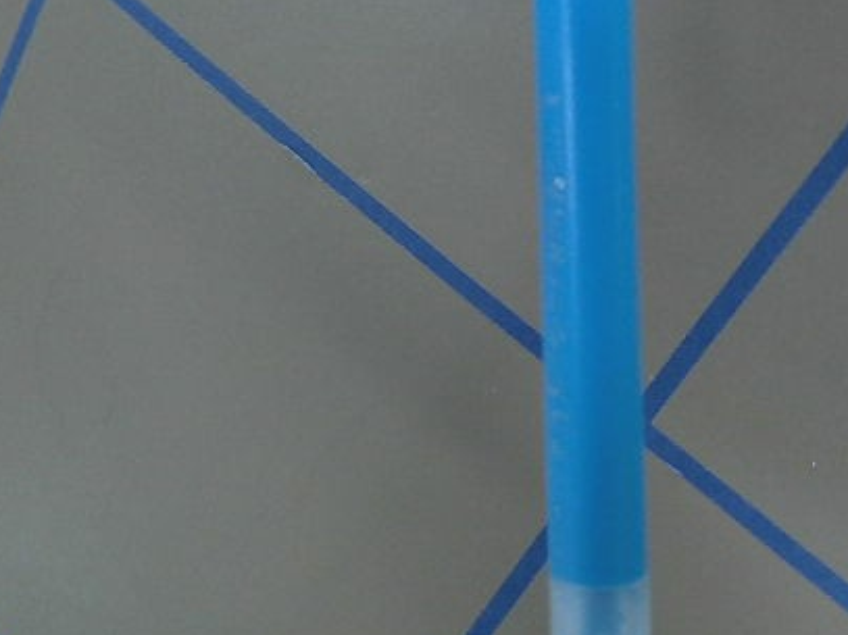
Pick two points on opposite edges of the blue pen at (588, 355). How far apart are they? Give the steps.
True span ≈ 1.7 cm
Edges: (544, 356), (637, 354)
Span in pixels = √((637 − 544)² + (356 − 354)²) = 93 px
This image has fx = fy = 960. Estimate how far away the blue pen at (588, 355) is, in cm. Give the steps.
Depth = focal length × true span / span in pixels = 960 × 1.7 / 93 = 17.5 cm
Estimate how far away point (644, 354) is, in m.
0.42
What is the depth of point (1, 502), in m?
0.66
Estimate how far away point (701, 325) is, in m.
0.40
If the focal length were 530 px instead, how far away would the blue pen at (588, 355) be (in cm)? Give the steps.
Depth = focal length × true span / span in pixels = 530 × 1.7 / 93 = 9.7 cm
